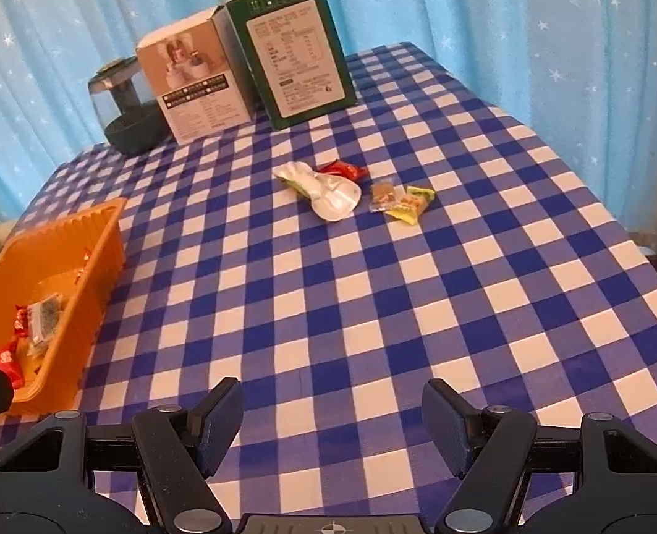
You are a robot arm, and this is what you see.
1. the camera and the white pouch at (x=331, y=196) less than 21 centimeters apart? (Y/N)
N
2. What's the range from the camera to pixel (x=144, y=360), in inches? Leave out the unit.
15.2
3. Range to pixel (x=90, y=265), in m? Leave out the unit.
0.407
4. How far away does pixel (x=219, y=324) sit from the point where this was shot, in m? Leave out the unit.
0.392
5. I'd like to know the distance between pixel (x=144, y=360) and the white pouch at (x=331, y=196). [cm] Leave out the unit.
23.4
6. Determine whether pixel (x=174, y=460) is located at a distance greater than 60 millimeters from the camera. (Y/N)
Y
